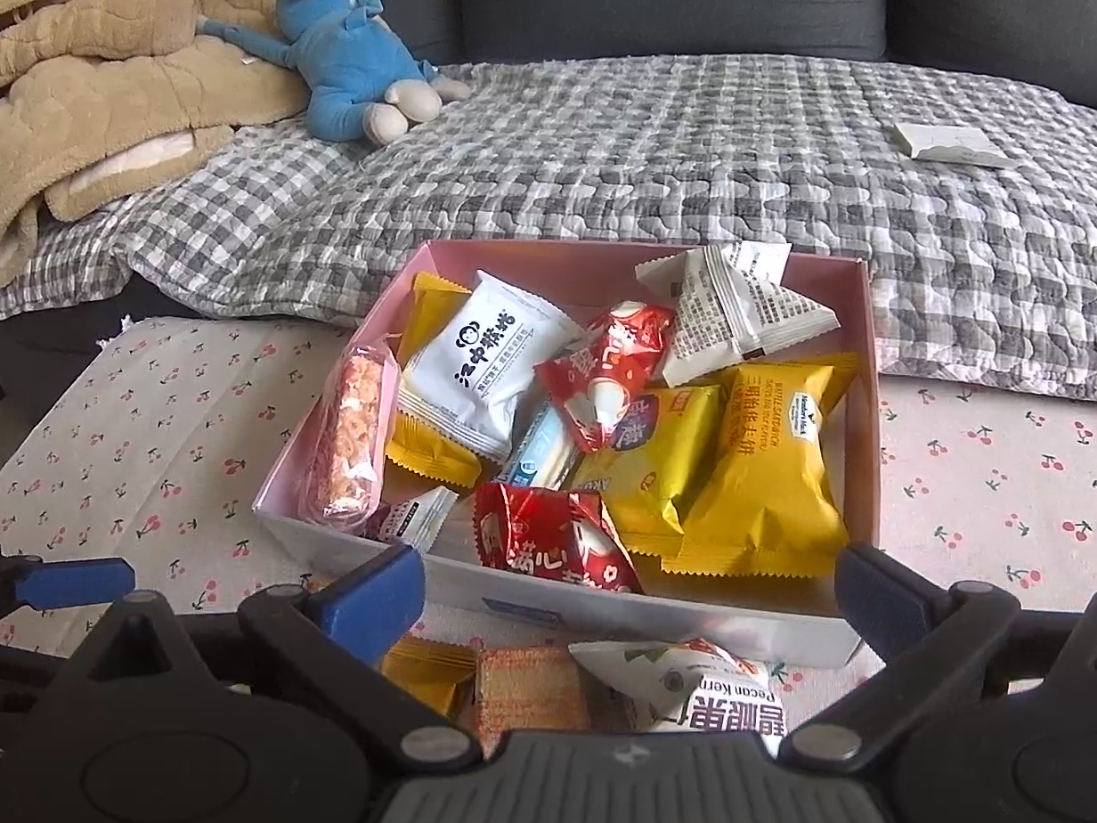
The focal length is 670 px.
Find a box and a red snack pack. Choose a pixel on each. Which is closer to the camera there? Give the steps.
Box: at (800, 624), depth ≈ 20.4 cm
Red snack pack: at (563, 536), depth ≈ 23.0 cm
Comparison: 20.4 < 23.0
Closer to the camera: box
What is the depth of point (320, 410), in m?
0.27
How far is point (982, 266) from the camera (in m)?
0.34
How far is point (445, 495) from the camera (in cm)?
27.9
